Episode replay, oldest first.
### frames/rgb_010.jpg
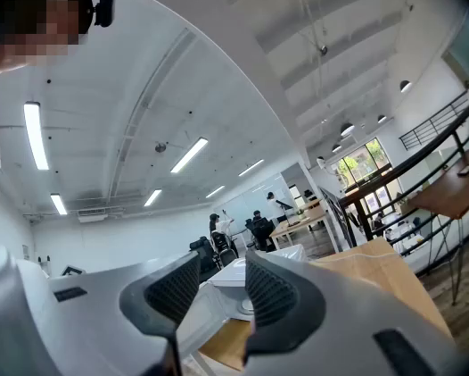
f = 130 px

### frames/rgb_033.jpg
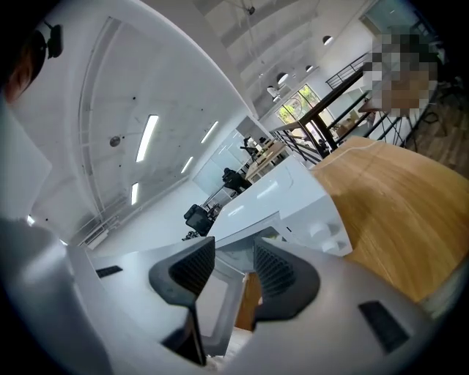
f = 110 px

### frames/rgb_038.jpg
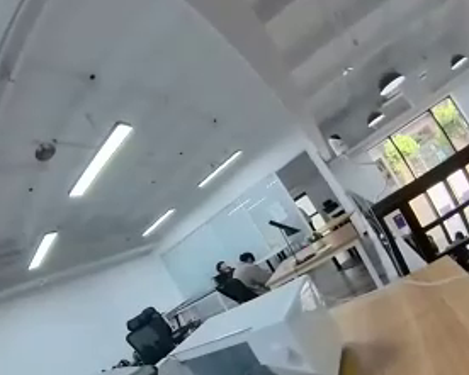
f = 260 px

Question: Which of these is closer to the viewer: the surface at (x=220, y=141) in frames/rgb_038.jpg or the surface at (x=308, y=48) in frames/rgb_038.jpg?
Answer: the surface at (x=308, y=48) in frames/rgb_038.jpg

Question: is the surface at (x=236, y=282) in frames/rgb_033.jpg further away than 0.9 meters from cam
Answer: no

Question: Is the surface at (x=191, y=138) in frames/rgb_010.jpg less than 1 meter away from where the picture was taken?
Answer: no

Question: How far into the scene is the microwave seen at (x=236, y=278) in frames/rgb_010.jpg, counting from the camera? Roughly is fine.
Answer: 0.5 meters

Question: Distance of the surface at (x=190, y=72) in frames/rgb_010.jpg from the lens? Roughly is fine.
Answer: 1.8 meters

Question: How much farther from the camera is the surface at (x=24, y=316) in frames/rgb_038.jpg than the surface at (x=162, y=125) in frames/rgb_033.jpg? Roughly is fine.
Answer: 0.8 meters

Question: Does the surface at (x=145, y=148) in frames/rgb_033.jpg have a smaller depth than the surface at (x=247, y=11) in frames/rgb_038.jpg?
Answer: no

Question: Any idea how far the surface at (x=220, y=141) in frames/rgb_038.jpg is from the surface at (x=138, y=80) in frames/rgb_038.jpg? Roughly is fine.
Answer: 2.8 meters

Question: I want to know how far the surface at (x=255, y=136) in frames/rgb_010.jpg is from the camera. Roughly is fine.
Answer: 4.5 meters

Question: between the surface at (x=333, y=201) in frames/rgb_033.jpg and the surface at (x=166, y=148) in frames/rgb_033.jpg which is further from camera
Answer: the surface at (x=166, y=148) in frames/rgb_033.jpg

